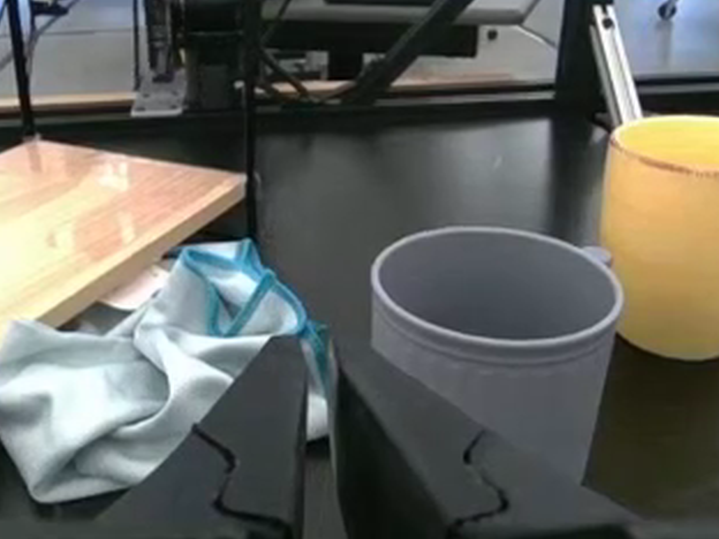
- Please report the distance between the lens and the surface at (312, 67). Reply in plain English.
- I'd estimate 1057 millimeters.
- How much distance separates the camera from the surface at (563, 323)? Reply in plain English.
- The depth is 301 millimeters.
- Tell me the distance from the camera to the surface at (374, 67). Reply in plain English.
- It's roughly 750 millimeters from the lens.
- What distance is the surface at (627, 259) from the camera at? Reply in plain English.
- That's 384 millimeters.
- Which is farther out, the surface at (316, 266) or the surface at (637, 390)? Reply in plain English.
- I think the surface at (316, 266).
- Between the surface at (312, 67) and the surface at (374, 67), what's the distance? Reply in plain English.
- They're about 330 millimeters apart.
- The surface at (316, 266) to the surface at (627, 259), how far? Reply in plain English.
- roughly 181 millimeters
